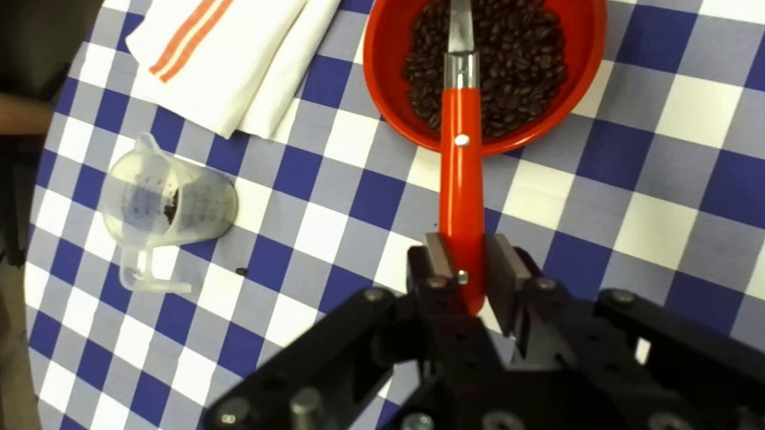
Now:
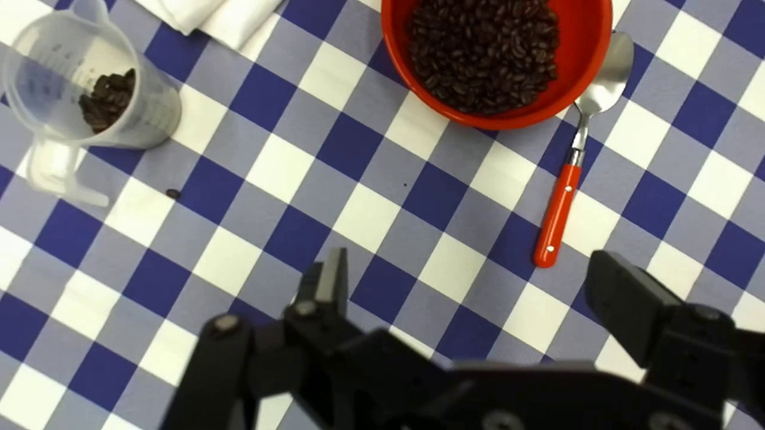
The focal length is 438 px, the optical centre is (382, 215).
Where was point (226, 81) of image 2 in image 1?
[267, 166]
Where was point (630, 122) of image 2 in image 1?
[682, 99]
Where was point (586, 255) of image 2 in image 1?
[660, 266]
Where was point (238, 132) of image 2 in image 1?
[282, 208]
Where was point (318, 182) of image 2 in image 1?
[354, 238]
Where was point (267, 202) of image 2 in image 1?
[315, 265]
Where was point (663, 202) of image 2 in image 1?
[754, 183]
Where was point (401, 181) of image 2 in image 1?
[431, 222]
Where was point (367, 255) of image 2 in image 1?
hidden
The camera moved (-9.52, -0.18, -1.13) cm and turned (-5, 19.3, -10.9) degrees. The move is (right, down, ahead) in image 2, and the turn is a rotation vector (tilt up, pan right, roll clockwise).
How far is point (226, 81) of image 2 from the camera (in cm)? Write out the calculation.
Match in image 1: (267, 166)
Lens distortion: small
Without the rotation = (267, 166) rotated by (5, -19.3, 10.9) degrees = (102, 75)
Shift in x = 102 - 226 = -124 px
Pixels from centre = 102 - 382 = -280 px
Depth = (focal length × move right - pixels from centre × move ahead) / shift = (438 × (-9.52) - (-280) × (-1.13)) / (-124) = (-4169.76 - 316.4) / (-124) = -4486.16 / (-124) = 36.2 cm
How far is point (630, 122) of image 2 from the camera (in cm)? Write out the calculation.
Match in image 1: (682, 99)
Lens distortion: small
Without the rotation = (682, 99) rotated by (5, -19.3, 10.9) degrees = (521, 117)
Shift in x = 521 - 630 = -109 px
Pixels from centre = 521 - 382 = 139 px
Depth = (focal length × move right - pixels from centre × move ahead) / shift = (438 × (-9.52) - 139 × (-1.13)) / (-109) = (-4169.76 - (-157.07)) / (-109) = -4012.69 / (-109) = 36.8 cm
